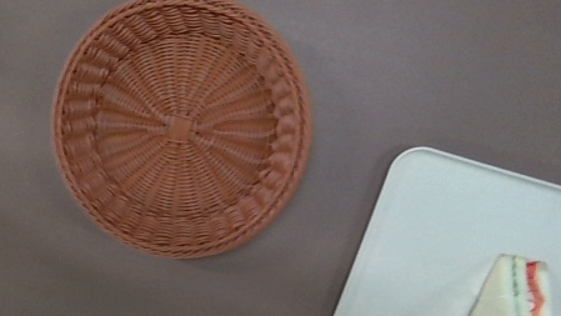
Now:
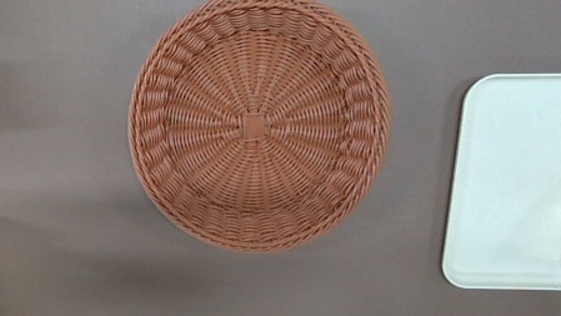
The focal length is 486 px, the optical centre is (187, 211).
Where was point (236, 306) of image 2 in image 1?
[120, 304]
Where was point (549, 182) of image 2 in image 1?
[455, 273]
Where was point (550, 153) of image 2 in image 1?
[463, 243]
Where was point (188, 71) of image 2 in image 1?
[132, 56]
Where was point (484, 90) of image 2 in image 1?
[413, 160]
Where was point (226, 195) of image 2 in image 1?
[138, 189]
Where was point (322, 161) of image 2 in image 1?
[238, 183]
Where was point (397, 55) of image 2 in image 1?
[339, 101]
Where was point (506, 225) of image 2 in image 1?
[404, 303]
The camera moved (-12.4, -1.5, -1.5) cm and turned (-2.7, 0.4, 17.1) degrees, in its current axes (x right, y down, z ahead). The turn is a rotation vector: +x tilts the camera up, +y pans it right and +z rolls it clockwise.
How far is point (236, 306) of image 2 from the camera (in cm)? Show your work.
Match in image 1: (120, 304)
Lens distortion: small
Corrected for the turn = (120, 304) rotated by (2.7, -0.4, -17.1) degrees = (144, 297)
Parallax in x = 144 − 236 = -92 px
Pixels from centre = 144 − 187 = -43 px
Depth = (focal length × move right − pixels from centre × move ahead) / parallax = (486 × (-12.4) − (-43) × (-1.5)) / (-92) = (-6026.4 − 64.5) / (-92) = -6090.9 / (-92) = 66.2 cm
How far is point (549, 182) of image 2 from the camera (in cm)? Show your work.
Match in image 1: (455, 273)
Lens distortion: small
Corrected for the turn = (455, 273) rotated by (2.7, -0.4, -17.1) degrees = (453, 170)
Parallax in x = 453 − 549 = -96 px
Pixels from centre = 453 − 187 = 266 px
Depth = (focal length × move right − pixels from centre × move ahead) / parallax = (486 × (-12.4) − 266 × (-1.5)) / (-96) = (-6026.4 − (-399)) / (-96) = -5627.4 / (-96) = 58.6 cm
